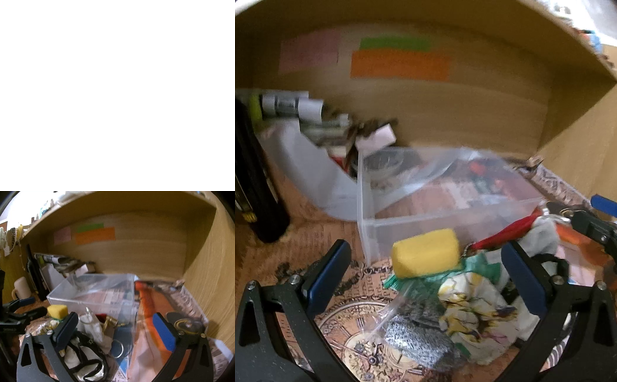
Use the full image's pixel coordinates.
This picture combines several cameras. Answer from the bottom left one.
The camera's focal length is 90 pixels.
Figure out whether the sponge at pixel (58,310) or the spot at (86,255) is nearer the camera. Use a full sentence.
In the comparison between the spot at (86,255) and the sponge at pixel (58,310), the closer to the camera is the sponge at pixel (58,310).

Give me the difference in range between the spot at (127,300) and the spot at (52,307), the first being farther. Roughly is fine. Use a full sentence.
The depth gap between the spot at (52,307) and the farther spot at (127,300) is 124 mm.

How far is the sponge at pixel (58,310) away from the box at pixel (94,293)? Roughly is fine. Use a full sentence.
The real-world distance between the sponge at pixel (58,310) and the box at pixel (94,293) is approximately 184 mm.

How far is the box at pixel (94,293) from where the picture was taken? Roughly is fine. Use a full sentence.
In this image, the depth of the box at pixel (94,293) is roughly 358 mm.

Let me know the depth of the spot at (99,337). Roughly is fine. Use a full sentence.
Along the camera's viewing axis, the spot at (99,337) is 138 mm out.

